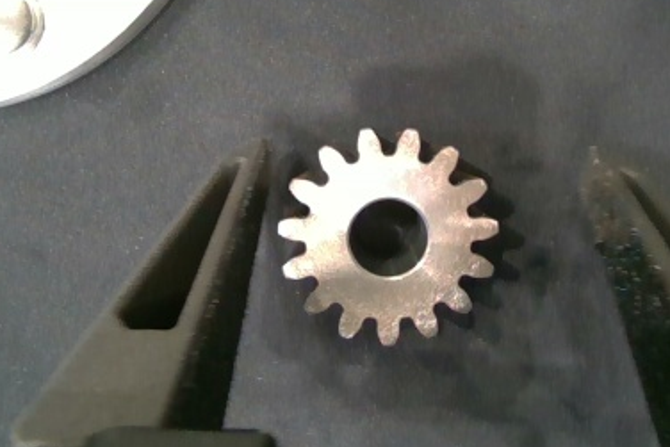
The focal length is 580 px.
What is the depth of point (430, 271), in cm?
11.3
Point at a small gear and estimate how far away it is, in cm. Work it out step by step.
Location: (416, 241)
Endpoints: (278, 233), (476, 240)
Size in pixels = sqrt((476 - 278)**2 + (240 - 233)**2) = 198 px
Real size ~ 3.9 cm
Depth = focal length * real size / size in pixels = 580 * 3.9 / 198 = 11.4 cm
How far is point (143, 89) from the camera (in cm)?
13.3
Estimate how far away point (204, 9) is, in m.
0.132
